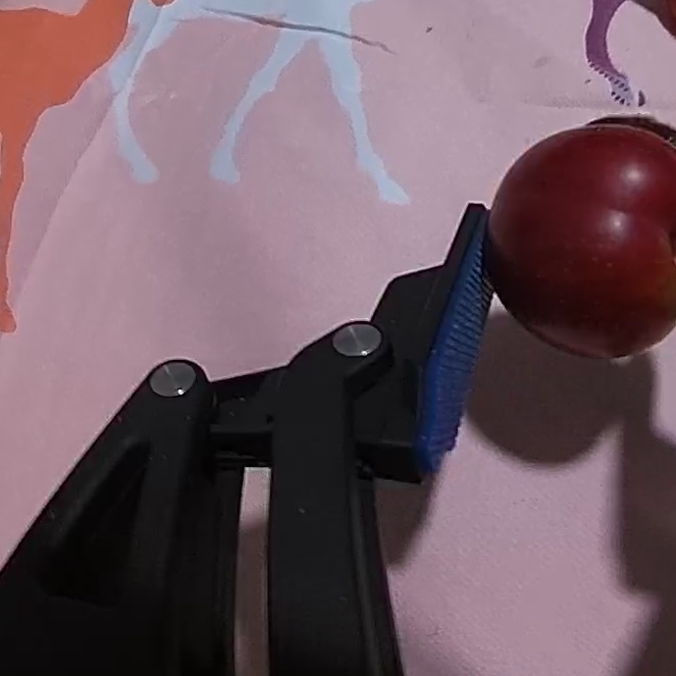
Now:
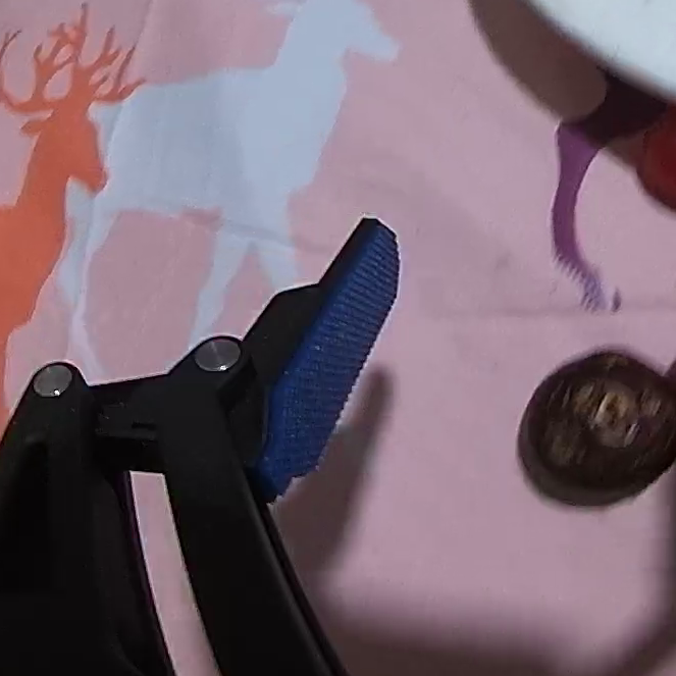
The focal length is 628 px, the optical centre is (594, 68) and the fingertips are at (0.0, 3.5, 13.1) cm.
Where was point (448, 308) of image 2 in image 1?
[491, 91]
